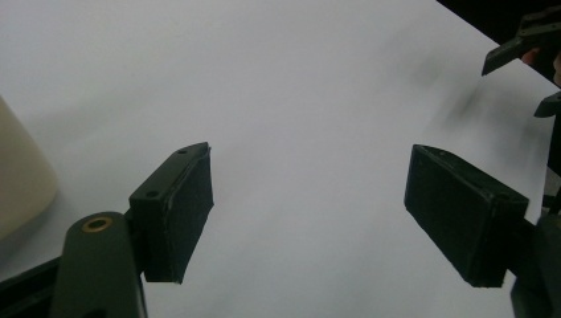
distance from the cream wall at pixel x=20, y=179 to the point at x=258, y=180 is roughly 5 inches
Relative to the camera, the cream wall at pixel x=20, y=179 sits at a depth of 5 inches.
The point at x=364, y=195 appears at a camera distance of 10 inches.
The vector from the point at x=515, y=212 to the point at x=334, y=45 has a length of 12 inches.
